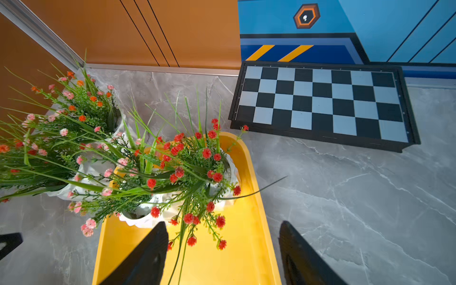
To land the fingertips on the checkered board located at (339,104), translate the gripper 21.9cm to the right, 0.8cm up and 23.8cm forward.
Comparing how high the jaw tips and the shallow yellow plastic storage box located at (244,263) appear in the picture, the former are higher.
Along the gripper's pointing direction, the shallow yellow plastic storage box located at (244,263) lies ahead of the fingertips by 8.4cm.
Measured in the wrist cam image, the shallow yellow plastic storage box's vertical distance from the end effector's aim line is 19.4cm down.
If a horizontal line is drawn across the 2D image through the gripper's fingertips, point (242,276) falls below it.
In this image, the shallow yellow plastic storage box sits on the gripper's right.
